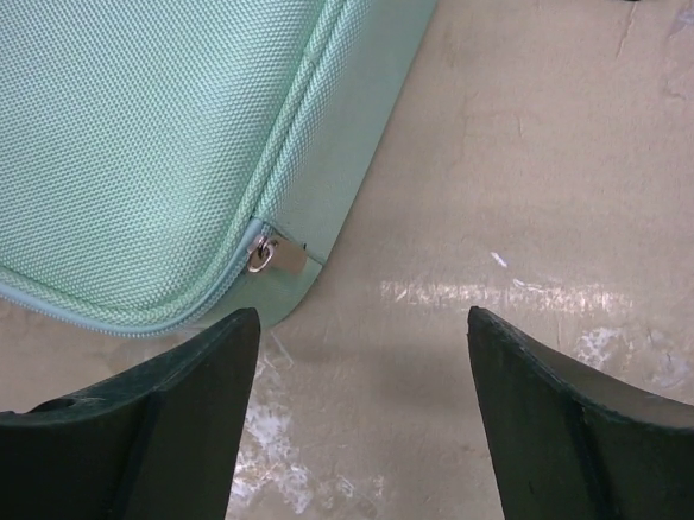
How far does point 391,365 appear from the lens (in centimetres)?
22.1

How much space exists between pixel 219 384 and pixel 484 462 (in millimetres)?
149

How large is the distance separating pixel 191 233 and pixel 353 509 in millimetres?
149

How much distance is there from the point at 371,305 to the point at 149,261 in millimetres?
111

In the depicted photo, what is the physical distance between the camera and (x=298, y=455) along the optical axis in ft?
0.724

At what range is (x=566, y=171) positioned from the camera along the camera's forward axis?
0.730ft

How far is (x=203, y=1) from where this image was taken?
153 millimetres

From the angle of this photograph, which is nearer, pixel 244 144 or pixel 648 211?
pixel 244 144

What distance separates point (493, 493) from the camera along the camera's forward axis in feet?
0.668

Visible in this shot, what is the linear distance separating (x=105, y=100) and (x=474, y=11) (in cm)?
19.1

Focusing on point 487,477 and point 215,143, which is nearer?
point 215,143

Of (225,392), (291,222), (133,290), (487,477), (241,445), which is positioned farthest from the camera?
(241,445)

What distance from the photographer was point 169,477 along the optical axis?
0.264 ft

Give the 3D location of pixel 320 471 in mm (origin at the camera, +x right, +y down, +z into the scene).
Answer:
(-12, 99, 218)

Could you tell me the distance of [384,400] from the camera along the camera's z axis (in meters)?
0.219

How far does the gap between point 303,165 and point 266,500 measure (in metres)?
0.159

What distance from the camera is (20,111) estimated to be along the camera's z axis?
158 mm

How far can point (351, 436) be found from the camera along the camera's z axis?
0.716 ft

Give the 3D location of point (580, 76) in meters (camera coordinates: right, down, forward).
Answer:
(0.118, -0.093, 0.230)

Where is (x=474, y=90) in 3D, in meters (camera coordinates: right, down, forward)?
(0.066, -0.087, 0.238)

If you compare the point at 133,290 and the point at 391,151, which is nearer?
the point at 133,290

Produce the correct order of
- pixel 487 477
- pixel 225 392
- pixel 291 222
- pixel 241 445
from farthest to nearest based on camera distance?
pixel 241 445, pixel 487 477, pixel 291 222, pixel 225 392

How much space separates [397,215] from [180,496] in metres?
0.171
